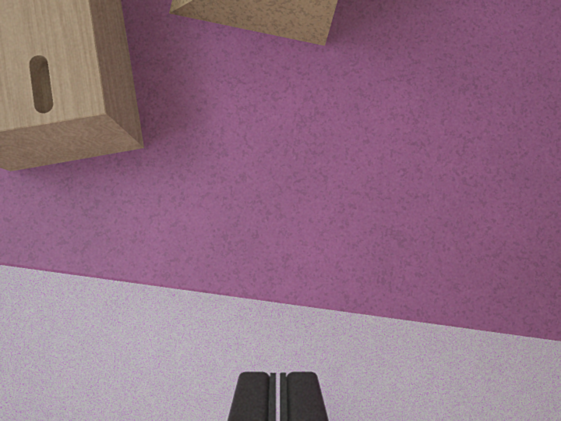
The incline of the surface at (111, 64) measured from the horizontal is 90 degrees.
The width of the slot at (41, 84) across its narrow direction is 1.0 centimetres.
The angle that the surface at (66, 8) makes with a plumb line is 90 degrees.
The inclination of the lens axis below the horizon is 83 degrees.
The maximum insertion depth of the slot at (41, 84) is 1.0 centimetres.
